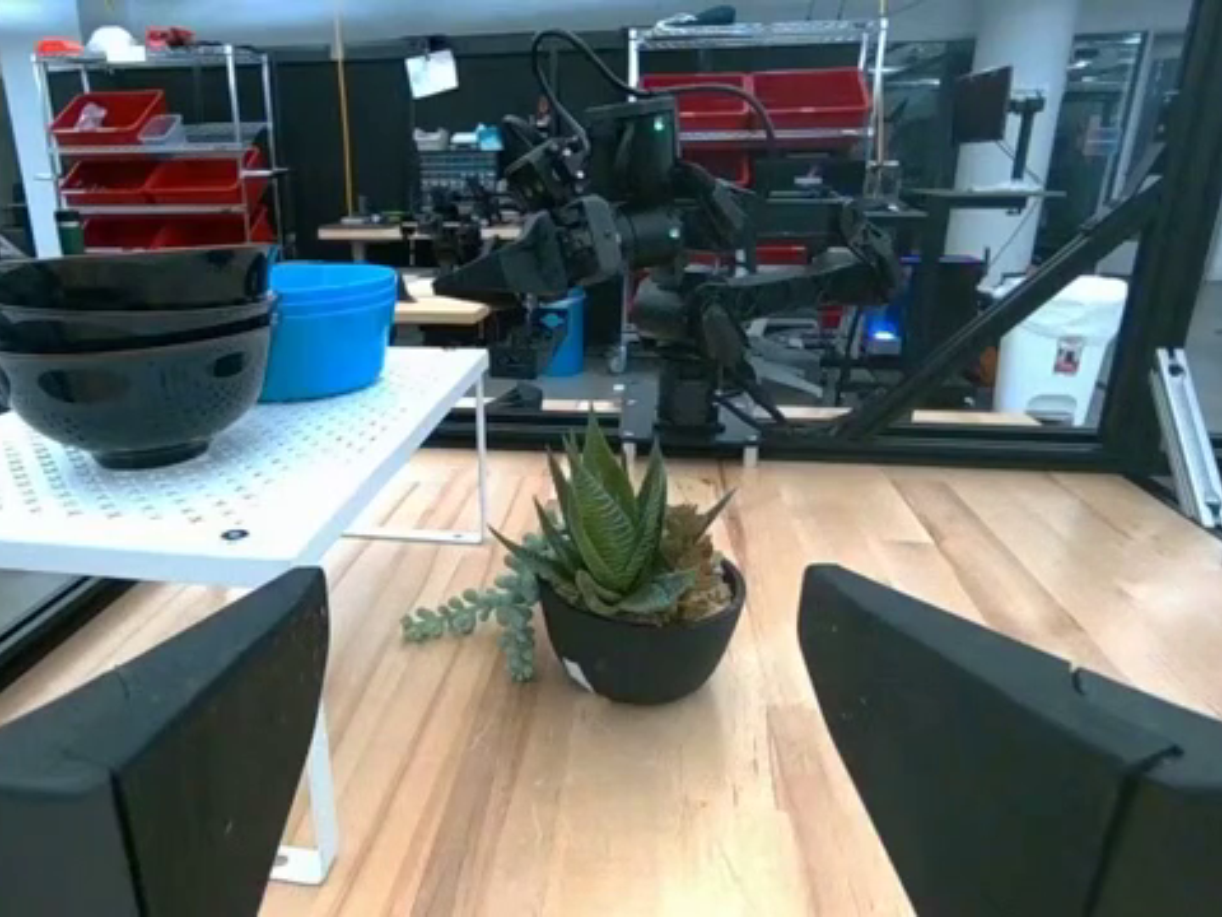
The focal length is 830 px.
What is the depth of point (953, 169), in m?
3.917
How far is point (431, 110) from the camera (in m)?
4.513
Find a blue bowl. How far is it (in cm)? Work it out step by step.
Location: (329, 345)
Edge pixels: (321, 314), (335, 392)
Size in pixels = √((335 - 321)² + (392 - 314)²) = 79 px
True size ≈ 4.4 cm
Depth = focal length · true size / size in pixels = 830 · 4.4 / 79 = 46.2 cm
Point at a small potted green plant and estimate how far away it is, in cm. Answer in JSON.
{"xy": [635, 587], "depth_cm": 37.8}
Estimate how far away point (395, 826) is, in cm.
34.2
